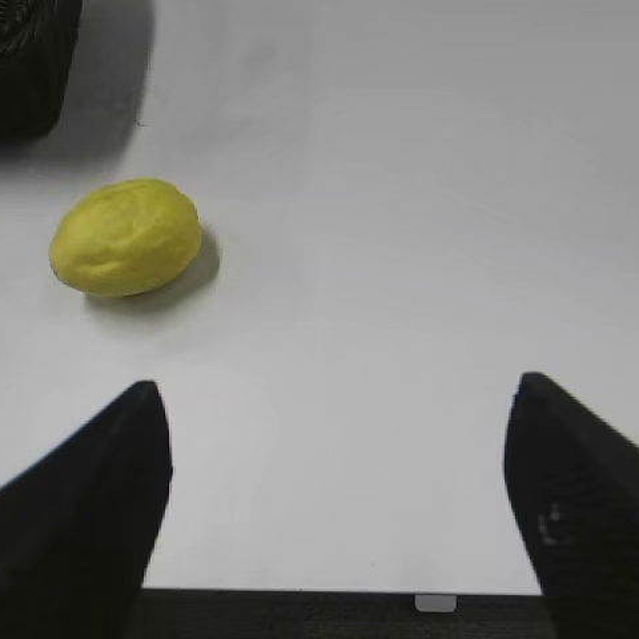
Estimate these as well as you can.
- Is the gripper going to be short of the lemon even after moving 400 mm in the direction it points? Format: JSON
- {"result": false}
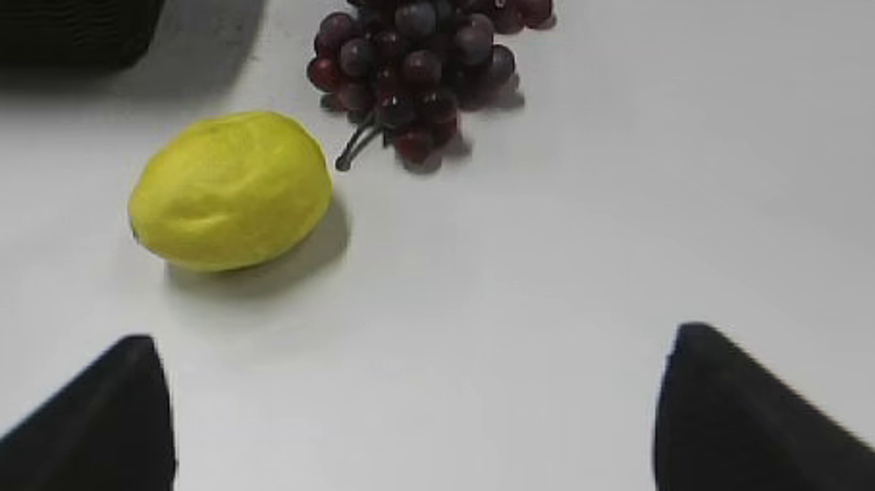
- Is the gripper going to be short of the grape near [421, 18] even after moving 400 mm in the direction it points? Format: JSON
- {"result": false}
